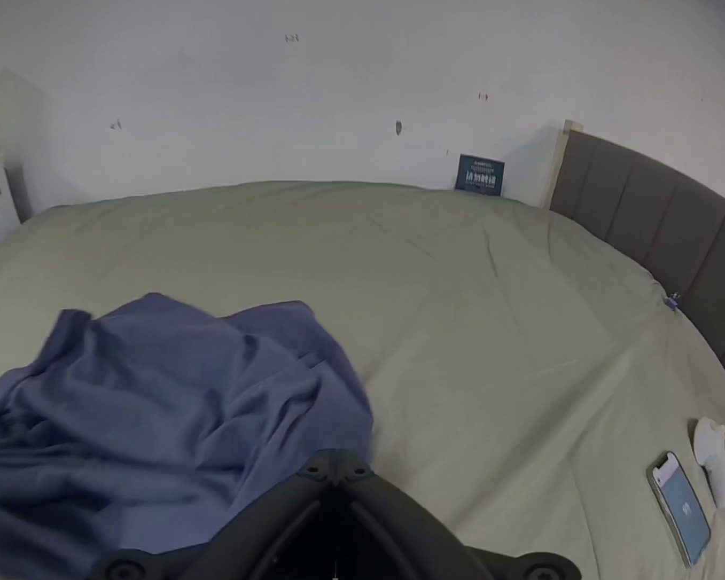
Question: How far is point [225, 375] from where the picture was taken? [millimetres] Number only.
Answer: 231

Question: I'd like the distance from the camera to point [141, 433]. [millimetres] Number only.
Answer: 180

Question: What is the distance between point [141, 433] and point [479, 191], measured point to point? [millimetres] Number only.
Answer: 1116

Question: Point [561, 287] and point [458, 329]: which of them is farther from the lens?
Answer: point [561, 287]

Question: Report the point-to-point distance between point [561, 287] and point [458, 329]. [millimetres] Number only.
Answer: 257

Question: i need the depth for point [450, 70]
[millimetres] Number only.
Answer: 779

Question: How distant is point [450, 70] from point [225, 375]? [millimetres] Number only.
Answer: 1020

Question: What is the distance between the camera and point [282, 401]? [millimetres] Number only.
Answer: 195

